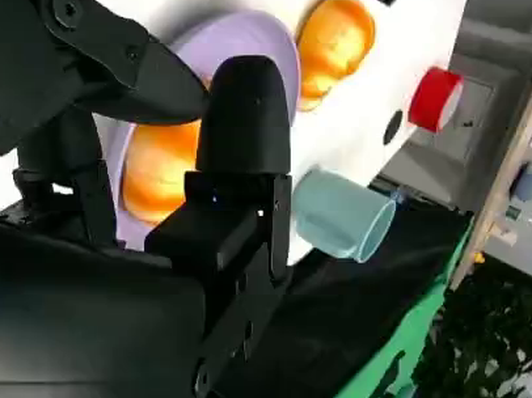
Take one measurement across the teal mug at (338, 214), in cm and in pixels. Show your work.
Real span: about 8.1 cm
Edges: (323, 250), (353, 183)
Apparent span = sqrt((353 - 323)^2 + (250 - 183)^2) = 73 px
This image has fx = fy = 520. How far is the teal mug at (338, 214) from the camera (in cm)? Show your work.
Distance = focal length * real span / apparent span = 520 * 8.1 / 73 = 57.7 cm
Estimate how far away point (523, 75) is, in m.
1.907
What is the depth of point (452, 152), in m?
2.100
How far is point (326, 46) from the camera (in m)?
0.423
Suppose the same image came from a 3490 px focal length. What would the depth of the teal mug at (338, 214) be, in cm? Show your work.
Distance = focal length * real span / apparent span = 3490 * 8.1 / 73 = 387.2 cm
